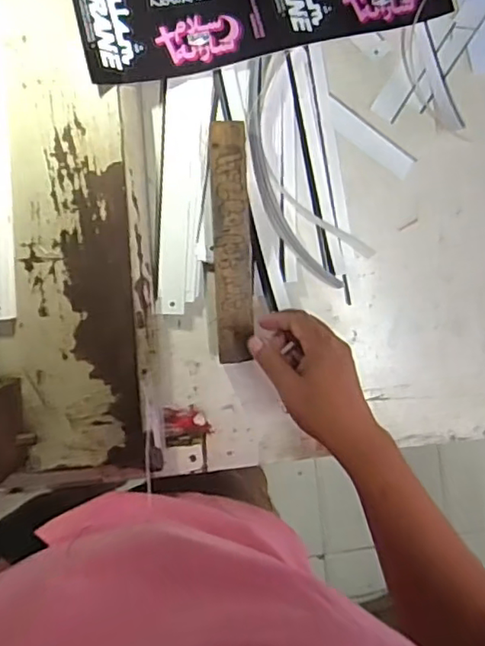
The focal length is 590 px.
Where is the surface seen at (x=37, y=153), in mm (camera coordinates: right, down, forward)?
(-205, -172, 588)

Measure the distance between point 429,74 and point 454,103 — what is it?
45mm

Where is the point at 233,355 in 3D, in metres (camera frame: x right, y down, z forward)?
(-0.008, 0.031, 0.627)

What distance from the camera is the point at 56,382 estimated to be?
0.611m

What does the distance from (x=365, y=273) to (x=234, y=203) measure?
0.175 m

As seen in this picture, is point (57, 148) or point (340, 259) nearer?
point (57, 148)

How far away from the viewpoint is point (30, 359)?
1.993 ft

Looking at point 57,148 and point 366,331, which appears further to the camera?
point 366,331

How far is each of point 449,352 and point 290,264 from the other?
215 mm

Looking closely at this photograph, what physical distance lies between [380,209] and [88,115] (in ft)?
1.087

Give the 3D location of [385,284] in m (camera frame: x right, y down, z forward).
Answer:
(0.165, -0.045, 0.666)

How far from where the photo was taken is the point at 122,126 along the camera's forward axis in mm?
591

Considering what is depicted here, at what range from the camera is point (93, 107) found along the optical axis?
587mm

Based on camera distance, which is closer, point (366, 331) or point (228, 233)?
point (228, 233)

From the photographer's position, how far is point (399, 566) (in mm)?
492

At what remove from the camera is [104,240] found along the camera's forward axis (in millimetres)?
601

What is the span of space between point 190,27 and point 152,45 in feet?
0.155

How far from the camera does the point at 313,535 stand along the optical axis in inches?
58.61

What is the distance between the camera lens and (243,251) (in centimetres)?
61.2

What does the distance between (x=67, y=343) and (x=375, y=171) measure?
380 mm

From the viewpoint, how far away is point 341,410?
52.9 cm
